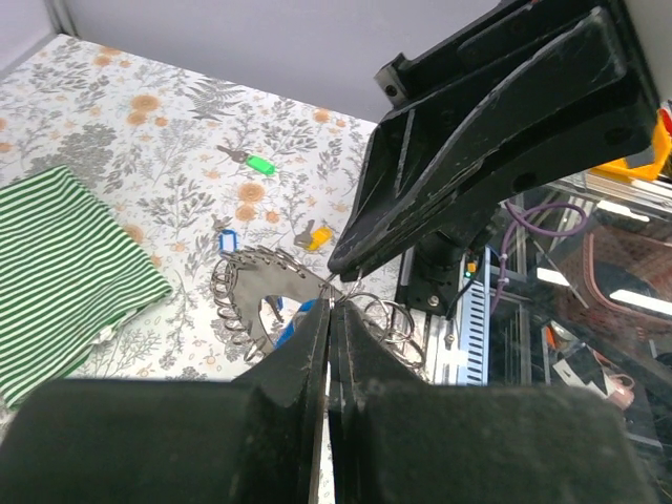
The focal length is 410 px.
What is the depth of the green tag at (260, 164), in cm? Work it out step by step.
Real size ≈ 4.9 cm
Edges: (248, 158), (274, 172)
Size in the image = √((274 - 248)² + (172 - 158)²) = 30 px
Depth = focal length · real size / size in the image = 410 · 4.9 / 30 = 67.0 cm
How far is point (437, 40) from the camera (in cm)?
66.8
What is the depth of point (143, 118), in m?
0.667
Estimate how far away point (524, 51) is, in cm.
14.2
